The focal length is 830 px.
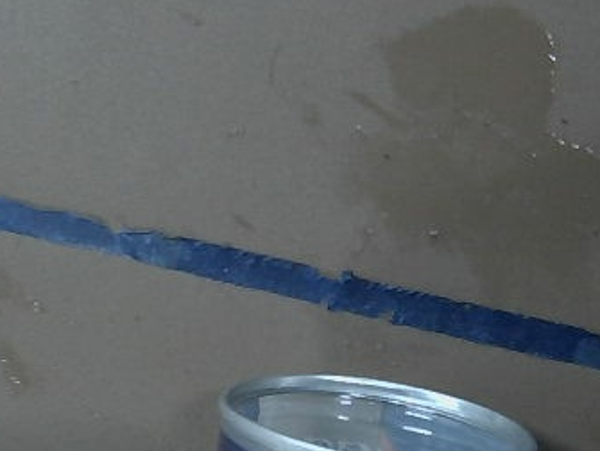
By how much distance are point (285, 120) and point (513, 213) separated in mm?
68

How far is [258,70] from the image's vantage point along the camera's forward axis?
23.9 cm

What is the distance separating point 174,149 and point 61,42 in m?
0.046

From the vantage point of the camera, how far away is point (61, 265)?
0.247 meters

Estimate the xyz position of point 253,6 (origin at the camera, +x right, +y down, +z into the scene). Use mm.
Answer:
(-13, -61, 239)

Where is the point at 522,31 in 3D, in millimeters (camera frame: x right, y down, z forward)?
(59, -51, 231)

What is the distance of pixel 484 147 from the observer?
0.232m

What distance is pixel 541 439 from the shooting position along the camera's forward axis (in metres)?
0.230

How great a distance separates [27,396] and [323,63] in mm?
132

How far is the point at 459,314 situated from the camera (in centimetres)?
23.2

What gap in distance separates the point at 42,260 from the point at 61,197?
20mm

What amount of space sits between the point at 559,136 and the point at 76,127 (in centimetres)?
13.6

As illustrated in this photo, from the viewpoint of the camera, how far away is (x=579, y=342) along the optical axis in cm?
22.9

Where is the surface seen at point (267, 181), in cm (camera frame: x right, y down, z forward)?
(-0.9, -1.2, 23.9)

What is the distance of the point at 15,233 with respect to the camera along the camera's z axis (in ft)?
0.815

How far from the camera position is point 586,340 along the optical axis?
0.228 metres

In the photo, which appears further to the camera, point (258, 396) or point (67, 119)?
point (67, 119)

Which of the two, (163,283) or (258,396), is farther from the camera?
(163,283)

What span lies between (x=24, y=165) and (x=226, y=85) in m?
0.065

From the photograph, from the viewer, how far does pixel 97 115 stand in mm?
245
